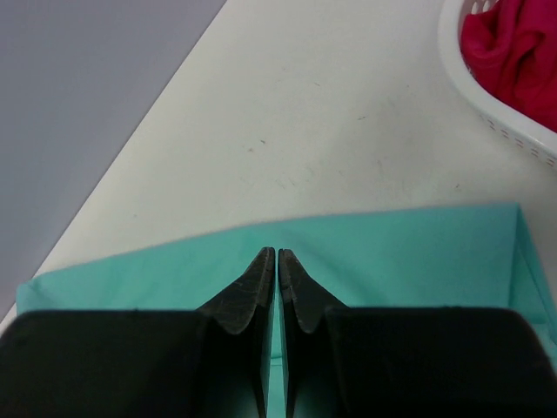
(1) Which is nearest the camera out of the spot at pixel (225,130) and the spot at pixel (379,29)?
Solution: The spot at pixel (379,29).
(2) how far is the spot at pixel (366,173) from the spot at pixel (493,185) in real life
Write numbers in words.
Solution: Ninety-eight millimetres.
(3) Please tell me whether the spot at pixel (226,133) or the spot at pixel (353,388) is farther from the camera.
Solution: The spot at pixel (226,133).
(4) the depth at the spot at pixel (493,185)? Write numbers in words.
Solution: Two hundred fifty-nine millimetres.
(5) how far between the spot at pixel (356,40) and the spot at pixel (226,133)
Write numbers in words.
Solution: One hundred sixty-five millimetres.
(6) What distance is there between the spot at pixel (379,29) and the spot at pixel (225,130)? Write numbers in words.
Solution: One hundred eighty-six millimetres.
